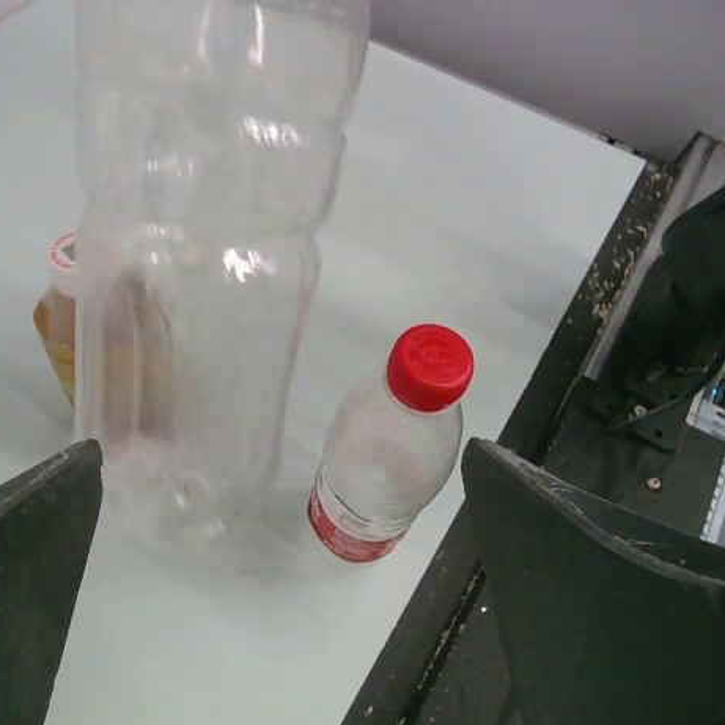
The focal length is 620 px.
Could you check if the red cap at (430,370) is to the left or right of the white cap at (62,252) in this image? Right.
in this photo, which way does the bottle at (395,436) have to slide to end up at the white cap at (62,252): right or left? Left.
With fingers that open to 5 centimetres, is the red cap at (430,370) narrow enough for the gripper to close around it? Yes.
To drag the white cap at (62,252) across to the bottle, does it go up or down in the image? Down.
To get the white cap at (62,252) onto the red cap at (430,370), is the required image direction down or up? Down.
